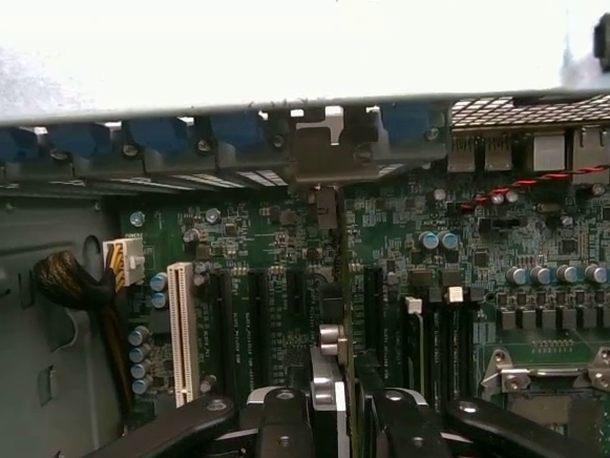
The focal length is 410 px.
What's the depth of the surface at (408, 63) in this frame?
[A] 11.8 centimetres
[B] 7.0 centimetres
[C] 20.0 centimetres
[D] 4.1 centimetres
B

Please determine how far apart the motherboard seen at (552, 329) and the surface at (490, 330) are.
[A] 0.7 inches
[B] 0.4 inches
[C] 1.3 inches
C

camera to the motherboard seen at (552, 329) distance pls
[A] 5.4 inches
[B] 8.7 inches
B

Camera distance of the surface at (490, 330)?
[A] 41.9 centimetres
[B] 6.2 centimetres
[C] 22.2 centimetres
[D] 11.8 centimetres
C

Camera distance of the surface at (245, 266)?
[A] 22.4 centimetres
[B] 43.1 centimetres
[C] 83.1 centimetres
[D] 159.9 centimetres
A

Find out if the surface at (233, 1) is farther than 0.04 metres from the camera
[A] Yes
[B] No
A

